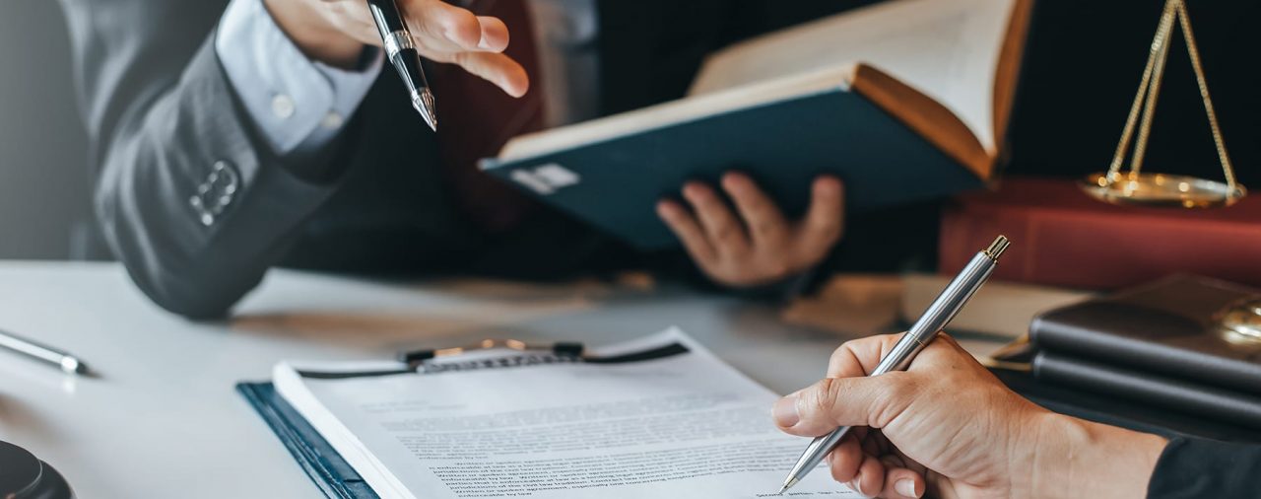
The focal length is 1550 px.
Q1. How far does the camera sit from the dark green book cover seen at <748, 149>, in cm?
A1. About 79.0 centimeters.

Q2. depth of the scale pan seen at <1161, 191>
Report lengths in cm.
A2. About 76.6 centimeters.

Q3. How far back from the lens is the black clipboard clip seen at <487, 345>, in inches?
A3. About 30.2 inches.

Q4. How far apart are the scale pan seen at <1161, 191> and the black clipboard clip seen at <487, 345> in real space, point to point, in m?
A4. About 0.341 meters.

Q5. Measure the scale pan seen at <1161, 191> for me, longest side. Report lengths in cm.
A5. About 8.1 centimeters.

